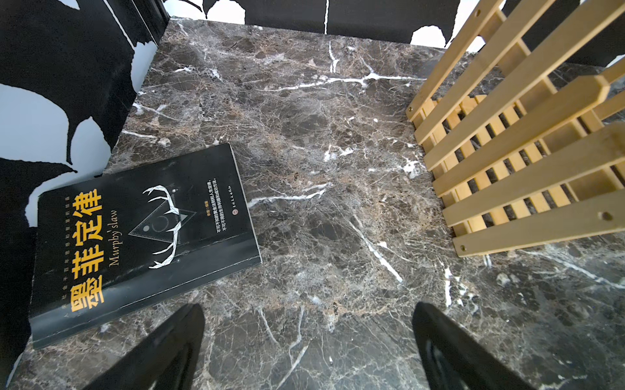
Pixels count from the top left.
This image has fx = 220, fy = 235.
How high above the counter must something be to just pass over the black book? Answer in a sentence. Its top is 1.8 centimeters up.
